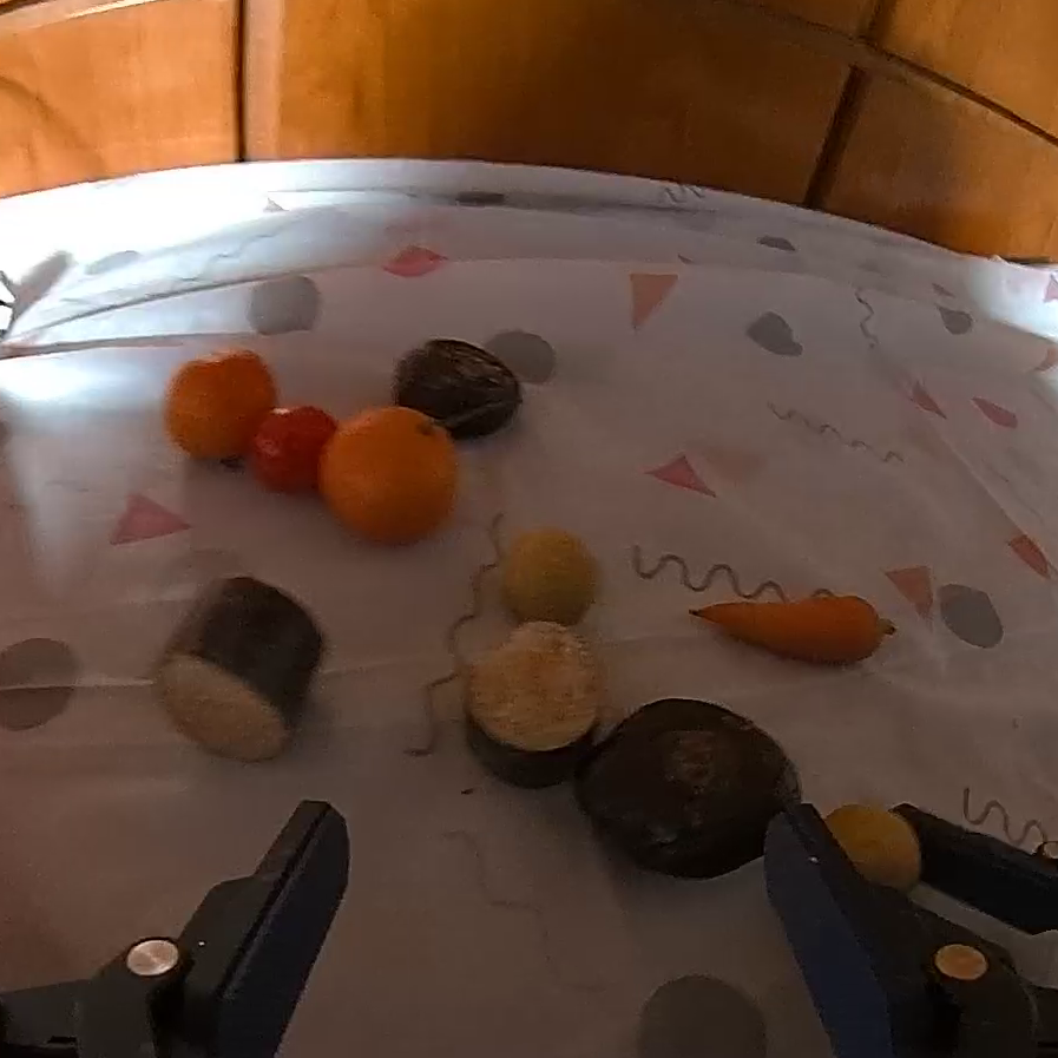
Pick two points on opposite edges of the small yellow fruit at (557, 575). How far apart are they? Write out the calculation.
Physical span ≈ 2.6 cm
Opposite edges: (501, 570), (597, 580)
Span in pixels = sqrt((597 - 501)^2 + (580 - 570)^2) = 97 px
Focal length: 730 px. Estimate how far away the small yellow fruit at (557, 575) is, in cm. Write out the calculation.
Distance from the camera = focal length * physical span / span in pixels = 730 * 2.6 / 97 = 19.6 cm
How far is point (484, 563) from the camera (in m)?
0.21
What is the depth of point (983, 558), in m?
0.26
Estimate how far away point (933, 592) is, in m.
0.24
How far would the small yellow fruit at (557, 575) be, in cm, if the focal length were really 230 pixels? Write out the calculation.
Distance from the camera = focal length * physical span / span in pixels = 230 * 2.6 / 97 = 6.2 cm
